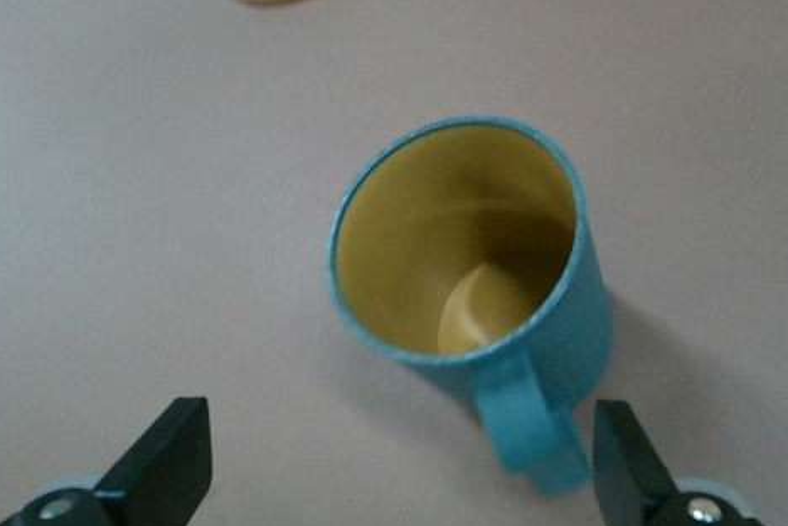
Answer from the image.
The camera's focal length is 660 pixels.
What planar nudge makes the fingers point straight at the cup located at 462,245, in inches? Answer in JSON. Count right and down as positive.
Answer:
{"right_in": 0.7, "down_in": -1.2}
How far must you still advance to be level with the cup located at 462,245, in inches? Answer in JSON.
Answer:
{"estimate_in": 4.2}
